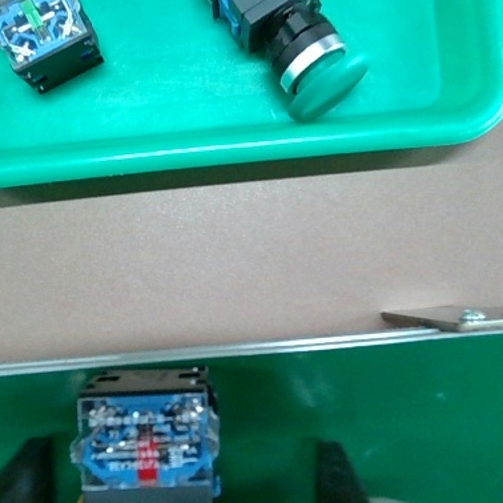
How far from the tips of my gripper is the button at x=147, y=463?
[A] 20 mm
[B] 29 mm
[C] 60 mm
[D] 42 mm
[D]

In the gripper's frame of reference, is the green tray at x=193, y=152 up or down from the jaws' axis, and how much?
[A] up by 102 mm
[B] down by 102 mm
[A]

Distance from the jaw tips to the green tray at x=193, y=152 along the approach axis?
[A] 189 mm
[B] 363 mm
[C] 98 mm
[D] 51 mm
[D]

